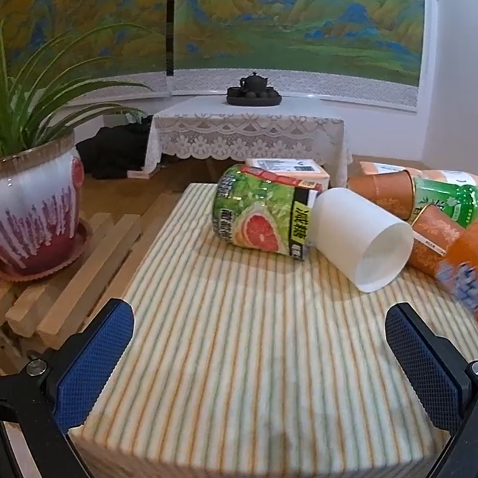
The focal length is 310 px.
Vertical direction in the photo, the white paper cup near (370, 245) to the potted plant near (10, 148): up.
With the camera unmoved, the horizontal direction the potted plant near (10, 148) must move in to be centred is right.
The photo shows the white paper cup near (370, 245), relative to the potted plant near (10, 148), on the right.
